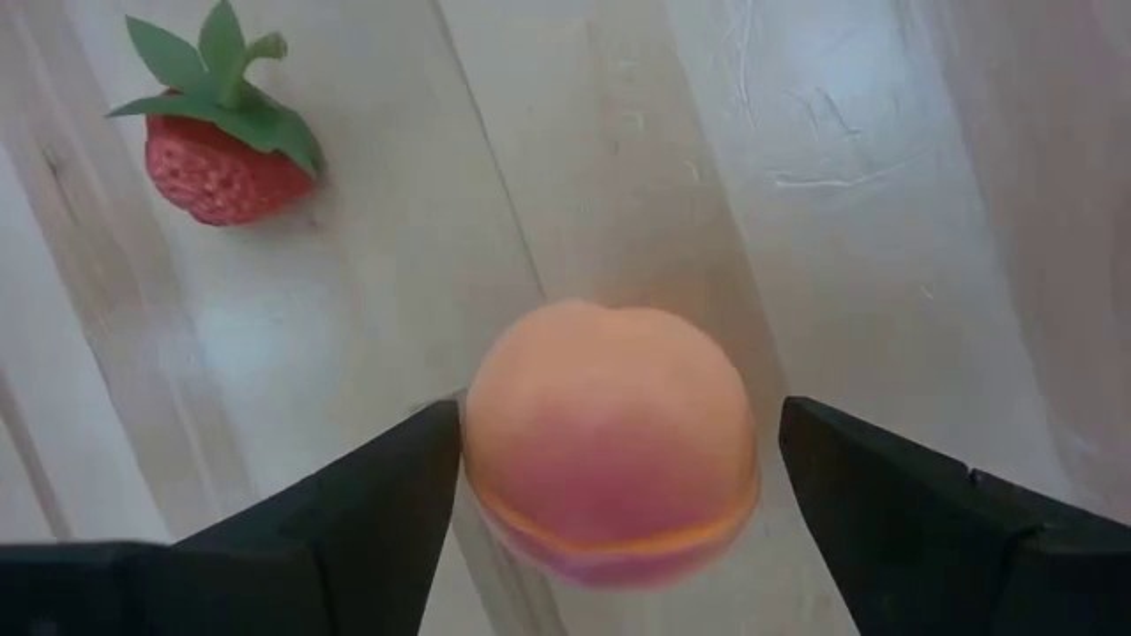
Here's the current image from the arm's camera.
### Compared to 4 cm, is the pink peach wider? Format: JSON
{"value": true}

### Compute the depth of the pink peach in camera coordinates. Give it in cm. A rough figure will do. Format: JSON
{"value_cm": 9}

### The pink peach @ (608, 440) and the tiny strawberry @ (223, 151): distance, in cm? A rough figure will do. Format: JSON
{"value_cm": 9}

